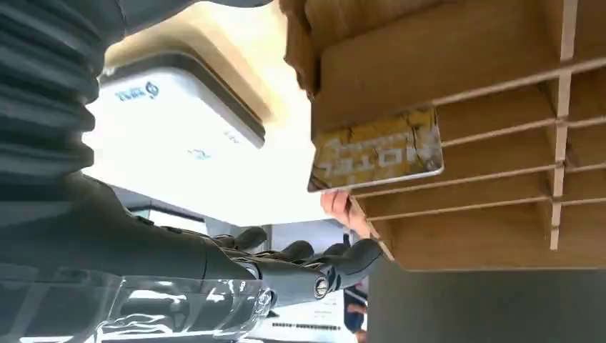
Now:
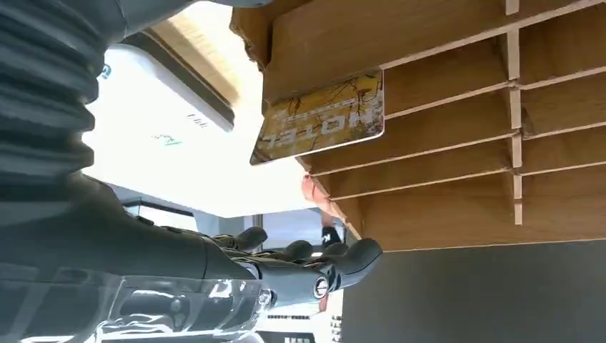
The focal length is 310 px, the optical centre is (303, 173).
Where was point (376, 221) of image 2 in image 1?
[407, 241]
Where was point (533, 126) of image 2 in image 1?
[577, 159]
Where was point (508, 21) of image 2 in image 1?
[561, 65]
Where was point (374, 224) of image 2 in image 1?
[405, 244]
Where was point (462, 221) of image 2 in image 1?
[494, 244]
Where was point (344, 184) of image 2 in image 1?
[380, 206]
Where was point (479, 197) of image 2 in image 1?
[512, 221]
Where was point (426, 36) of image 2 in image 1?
[479, 75]
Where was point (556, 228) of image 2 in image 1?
[592, 255]
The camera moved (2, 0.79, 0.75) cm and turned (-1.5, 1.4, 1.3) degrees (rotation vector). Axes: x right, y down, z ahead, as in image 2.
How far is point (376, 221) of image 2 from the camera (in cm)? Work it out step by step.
Same point in image 1: (407, 241)
Lens distortion: small
With the camera's turn undone = (407, 241) rotated by (1.5, -1.4, -1.3) degrees = (400, 230)
Shift in x = 400 - 376 = 24 px
Pixels from centre = 400 - 303 = 97 px
Depth = (focal length × move right - pixels from centre × move ahead) / shift = (310 × 2 - 97 × 0.75) / 24 = (620 - 72.75) / 24 = 547.25 / 24 = 22.8 cm
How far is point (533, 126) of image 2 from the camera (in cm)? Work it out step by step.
Same point in image 1: (577, 159)
Lens distortion: small
With the camera's turn undone = (577, 159) rotated by (1.5, -1.4, -1.3) degrees = (564, 145)
Shift in x = 564 - 533 = 31 px
Pixels from centre = 564 - 303 = 261 px
Depth = (focal length × move right - pixels from centre × move ahead) / shift = (310 × 2 - 261 × 0.75) / 31 = (620 - 195.75) / 31 = 424.25 / 31 = 13.7 cm
